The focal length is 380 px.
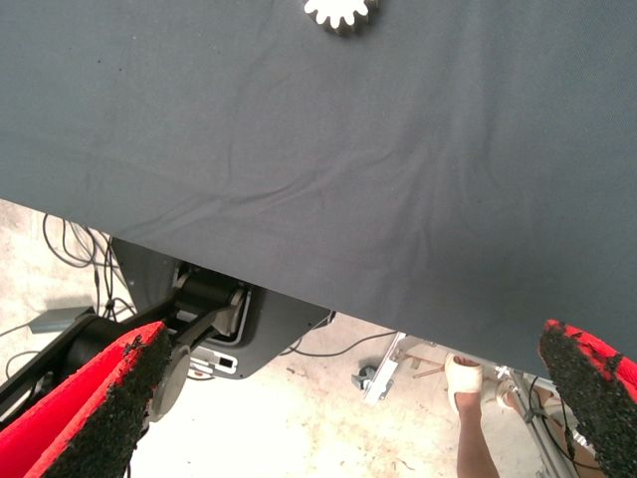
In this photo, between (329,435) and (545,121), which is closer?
(545,121)

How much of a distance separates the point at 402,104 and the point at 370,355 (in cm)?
118.8

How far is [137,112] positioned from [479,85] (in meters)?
0.267

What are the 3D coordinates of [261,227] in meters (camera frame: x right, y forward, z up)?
(-0.054, 0.328, 0.005)

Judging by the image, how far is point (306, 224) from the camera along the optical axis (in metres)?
0.324

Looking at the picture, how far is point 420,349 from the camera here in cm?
133.6

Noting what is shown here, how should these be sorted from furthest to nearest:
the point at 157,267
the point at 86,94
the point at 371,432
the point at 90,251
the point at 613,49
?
1. the point at 371,432
2. the point at 90,251
3. the point at 157,267
4. the point at 86,94
5. the point at 613,49

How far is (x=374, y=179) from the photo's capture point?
0.308m

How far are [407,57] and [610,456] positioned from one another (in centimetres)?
27.0

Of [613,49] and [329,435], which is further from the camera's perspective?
[329,435]

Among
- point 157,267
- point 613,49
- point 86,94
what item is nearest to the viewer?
point 613,49

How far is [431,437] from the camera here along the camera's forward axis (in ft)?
4.639

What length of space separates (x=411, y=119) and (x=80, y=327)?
1.868ft

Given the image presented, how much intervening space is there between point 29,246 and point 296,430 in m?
1.182

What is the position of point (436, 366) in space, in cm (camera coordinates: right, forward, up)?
(39.5, 134.5, -47.1)

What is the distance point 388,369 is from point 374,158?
1012 mm

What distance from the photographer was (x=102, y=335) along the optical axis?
0.572 m

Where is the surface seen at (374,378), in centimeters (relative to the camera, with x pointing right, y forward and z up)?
(15.9, 121.0, -46.1)

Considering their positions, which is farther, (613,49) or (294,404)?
(294,404)

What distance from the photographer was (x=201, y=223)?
0.331m

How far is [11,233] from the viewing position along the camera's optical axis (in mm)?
1330

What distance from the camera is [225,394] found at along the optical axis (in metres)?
1.444

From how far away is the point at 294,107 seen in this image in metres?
0.297
